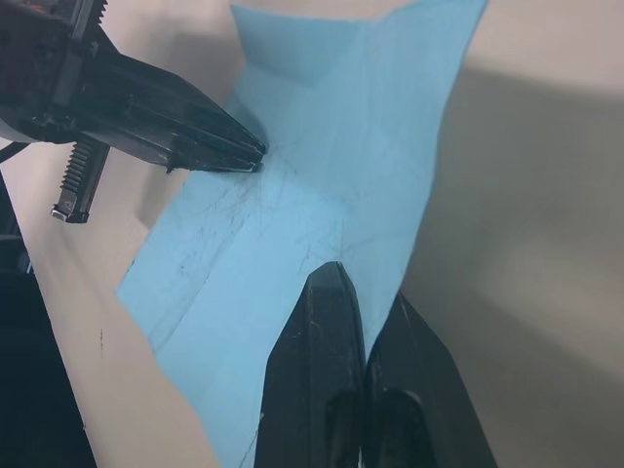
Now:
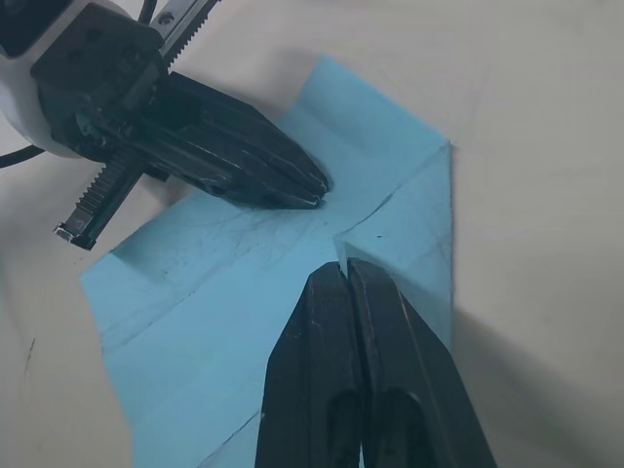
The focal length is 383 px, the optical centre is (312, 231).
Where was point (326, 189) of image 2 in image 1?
moved
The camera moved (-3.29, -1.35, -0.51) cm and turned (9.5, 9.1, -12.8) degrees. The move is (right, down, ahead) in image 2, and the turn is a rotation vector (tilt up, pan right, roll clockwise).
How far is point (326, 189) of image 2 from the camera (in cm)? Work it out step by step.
Match in image 1: it moved, so can't triangulate
Estimated depth ≈ 12.8 cm
